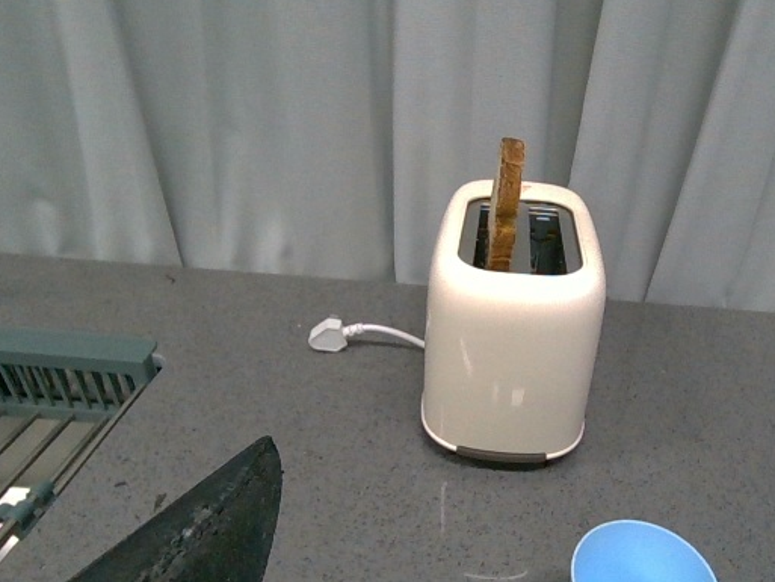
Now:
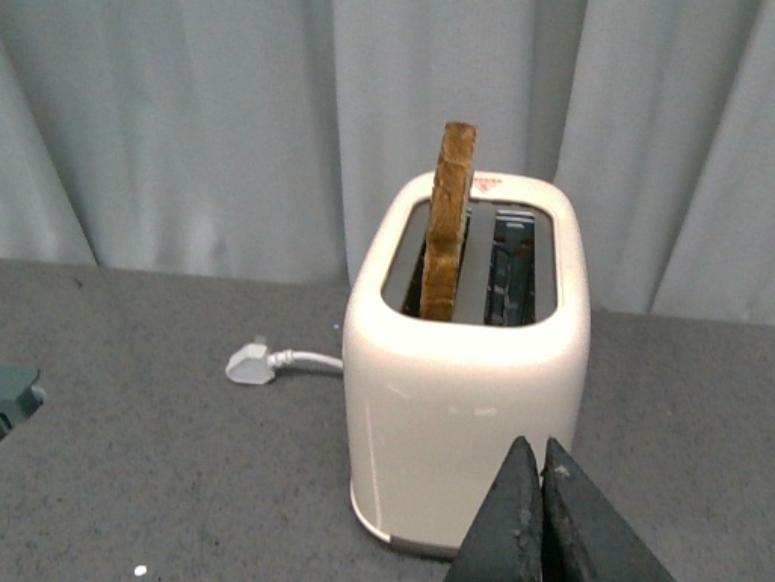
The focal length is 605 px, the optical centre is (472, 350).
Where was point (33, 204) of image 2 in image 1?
[136, 214]
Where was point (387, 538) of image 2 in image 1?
[454, 448]
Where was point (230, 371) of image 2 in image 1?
[312, 340]
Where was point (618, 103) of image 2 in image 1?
[617, 128]
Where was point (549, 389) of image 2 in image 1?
[578, 320]
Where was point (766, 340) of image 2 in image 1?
[741, 321]
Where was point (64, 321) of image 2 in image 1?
[164, 307]
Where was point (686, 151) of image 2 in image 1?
[671, 166]
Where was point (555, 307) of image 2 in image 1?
[581, 265]
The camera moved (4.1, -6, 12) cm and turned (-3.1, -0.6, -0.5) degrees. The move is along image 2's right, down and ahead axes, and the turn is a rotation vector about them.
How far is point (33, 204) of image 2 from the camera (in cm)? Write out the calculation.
In image 1: (136, 214)
Lens distortion: small
With the camera's turn undone = (136, 214) rotated by (3.1, 0.6, 0.5) degrees = (141, 177)
Parallax in x = 141 - 33 = 108 px
Pixels from centre = 141 - 472 = -331 px
Depth = (focal length * move right - pixels from centre * move ahead) / parallax = (605 * 4.1 - (-331) * 12) / 108 = (2480.5 - (-3972)) / 108 = 6452.5 / 108 = 59.7 cm
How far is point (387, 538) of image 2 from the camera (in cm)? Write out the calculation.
In image 1: (454, 448)
Lens distortion: small
With the camera's turn undone = (454, 448) rotated by (3.1, 0.6, 0.5) degrees = (460, 415)
Parallax in y = 415 - 538 = -123 px
Pixels from centre = 415 - 350 = 65 px
Depth = (focal length * move down - pixels from centre * move ahead) / parallax = (605 * (-6) - 65 * 12) / (-123) = (-3630 - 780) / (-123) = -4410 / (-123) = 35.9 cm
